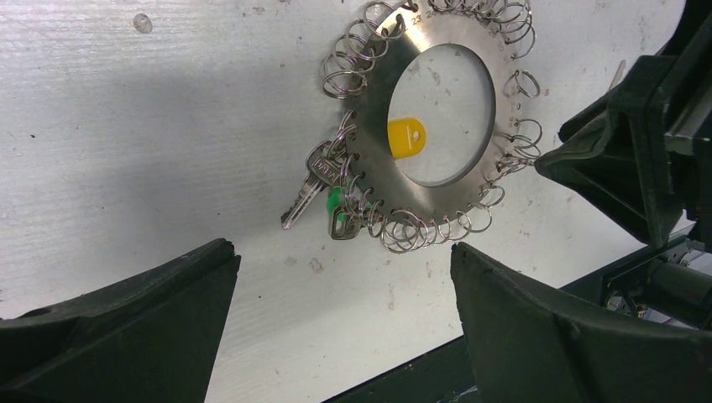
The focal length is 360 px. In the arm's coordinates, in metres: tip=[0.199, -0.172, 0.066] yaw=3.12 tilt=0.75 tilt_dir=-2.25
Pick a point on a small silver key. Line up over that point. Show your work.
Small silver key: pixel (325, 172)
Spot straight below the gripper: (293, 208)
Gap right in the picture ≈ 0.019 m
Gap up in the picture ≈ 0.018 m
Picture right, in the arm's axes = (cos(yaw), sin(yaw)) = (cos(3.12), sin(3.12)) = (-1.000, 0.022)
Picture up, in the arm's axes = (-sin(yaw), cos(yaw)) = (-0.022, -1.000)
Move = gap right × picture right + gap up × picture up = 0.019 × (-1.000, 0.022) + 0.018 × (-0.022, -1.000) = (-0.019, -0.018) m
Goal = tip + move = (0.199, -0.172) + (-0.019, -0.018) = (0.180, -0.190) m
Length of the move = √((-0.019)² + (-0.018)²) = 0.026 m
Lined up to begin with (within 0.02 m)? 0.026 ≥ 0.02, so no
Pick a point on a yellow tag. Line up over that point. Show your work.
Yellow tag: pixel (406, 130)
Spot straight below the gripper: (293, 208)
Gap right in the picture ≈ 0.071 m
Gap up in the picture ≈ 0.039 m
Picture right, in the arm's axes = (cos(yaw), sin(yaw)) = (cos(3.12), sin(3.12)) = (-1.000, 0.022)
Picture up, in the arm's axes = (-sin(yaw), cos(yaw)) = (-0.022, -1.000)
Move = gap right × picture right + gap up × picture up = 0.071 × (-1.000, 0.022) + 0.039 × (-0.022, -1.000) = (-0.072, -0.037) m
Goal = tip + move = (0.199, -0.172) + (-0.072, -0.037) = (0.127, -0.209) m
Length of the move = √((-0.072)² + (-0.037)²) = 0.081 m
Lined up to begin with (within 0.02 m)? 0.081 ≥ 0.02, so no
